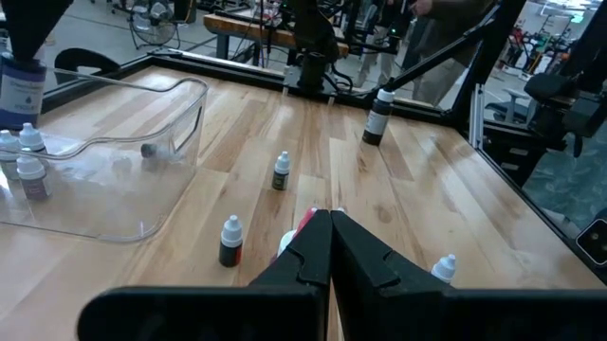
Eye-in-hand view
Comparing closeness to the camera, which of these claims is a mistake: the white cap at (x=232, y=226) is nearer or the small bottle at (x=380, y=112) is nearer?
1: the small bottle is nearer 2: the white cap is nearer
1
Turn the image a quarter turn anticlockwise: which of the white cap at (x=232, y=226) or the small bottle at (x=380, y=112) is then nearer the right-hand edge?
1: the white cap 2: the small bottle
1
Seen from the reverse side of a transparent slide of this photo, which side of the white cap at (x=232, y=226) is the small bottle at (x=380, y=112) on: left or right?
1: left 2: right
1
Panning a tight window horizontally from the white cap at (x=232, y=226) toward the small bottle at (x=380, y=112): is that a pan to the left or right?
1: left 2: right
2
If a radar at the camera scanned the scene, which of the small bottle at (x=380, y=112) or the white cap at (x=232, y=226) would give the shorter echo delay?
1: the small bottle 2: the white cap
2
